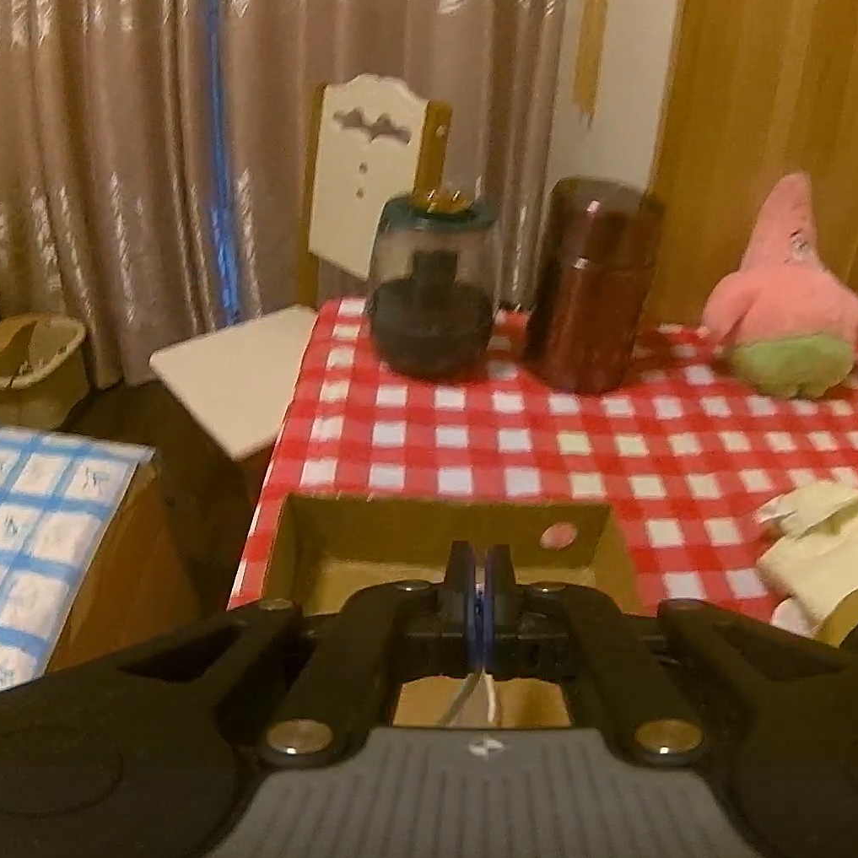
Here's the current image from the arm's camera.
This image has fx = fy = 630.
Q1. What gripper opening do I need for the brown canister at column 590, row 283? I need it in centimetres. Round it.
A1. I'd estimate 11 cm.

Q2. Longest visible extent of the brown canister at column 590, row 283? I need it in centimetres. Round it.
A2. My estimate is 21 cm.

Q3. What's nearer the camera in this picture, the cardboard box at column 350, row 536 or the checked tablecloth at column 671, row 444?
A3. Should be the cardboard box.

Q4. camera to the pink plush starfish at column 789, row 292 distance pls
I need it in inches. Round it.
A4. About 23 in from the camera.

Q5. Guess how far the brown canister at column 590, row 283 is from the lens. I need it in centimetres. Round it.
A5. 56 cm from the camera.

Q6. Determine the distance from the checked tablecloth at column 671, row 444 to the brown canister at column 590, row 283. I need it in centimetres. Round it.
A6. Roughly 16 cm in a straight line.

